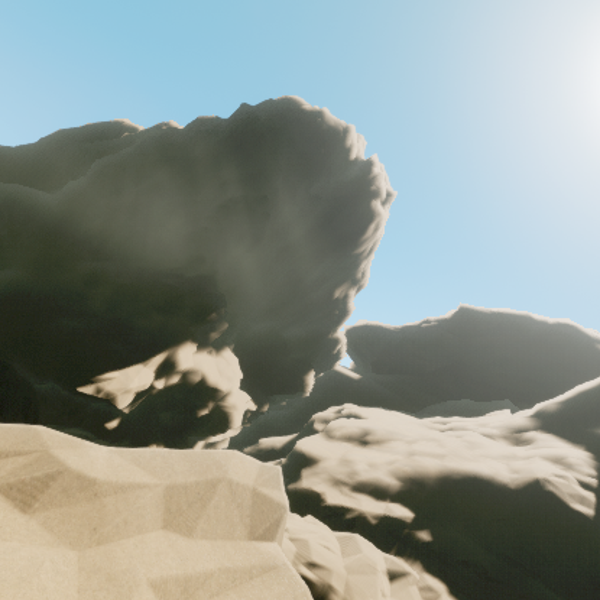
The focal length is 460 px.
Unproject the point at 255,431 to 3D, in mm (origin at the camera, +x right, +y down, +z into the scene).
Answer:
(-5332, 14453, 54082)

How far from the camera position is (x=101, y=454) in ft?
8.42

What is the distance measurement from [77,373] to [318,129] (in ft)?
72.3

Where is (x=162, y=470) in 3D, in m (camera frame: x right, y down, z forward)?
(-0.79, 0.95, 2.70)

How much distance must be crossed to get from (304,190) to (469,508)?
20.1 m

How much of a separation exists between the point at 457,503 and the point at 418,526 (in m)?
2.74

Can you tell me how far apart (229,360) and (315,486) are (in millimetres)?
7663

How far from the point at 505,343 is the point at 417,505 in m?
35.6

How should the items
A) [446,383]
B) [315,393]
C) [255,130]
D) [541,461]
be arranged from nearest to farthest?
1. [541,461]
2. [255,130]
3. [315,393]
4. [446,383]

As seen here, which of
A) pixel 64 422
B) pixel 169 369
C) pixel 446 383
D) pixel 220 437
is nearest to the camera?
pixel 64 422

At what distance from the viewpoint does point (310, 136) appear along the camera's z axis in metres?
30.0

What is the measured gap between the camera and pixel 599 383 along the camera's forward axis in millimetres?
31308

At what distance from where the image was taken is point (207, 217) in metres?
25.7

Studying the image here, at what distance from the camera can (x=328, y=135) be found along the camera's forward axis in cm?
3120

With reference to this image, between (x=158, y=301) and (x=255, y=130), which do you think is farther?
(x=255, y=130)

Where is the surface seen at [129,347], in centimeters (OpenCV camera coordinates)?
(-747, 200, 1984)

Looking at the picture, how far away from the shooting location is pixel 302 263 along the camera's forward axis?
32.7m

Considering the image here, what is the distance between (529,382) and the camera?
52364 millimetres

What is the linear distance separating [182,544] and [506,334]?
5543cm

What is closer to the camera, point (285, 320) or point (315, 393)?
point (285, 320)

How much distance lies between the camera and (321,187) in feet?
111

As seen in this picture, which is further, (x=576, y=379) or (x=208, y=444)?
(x=576, y=379)

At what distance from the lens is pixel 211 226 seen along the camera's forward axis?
2571 cm
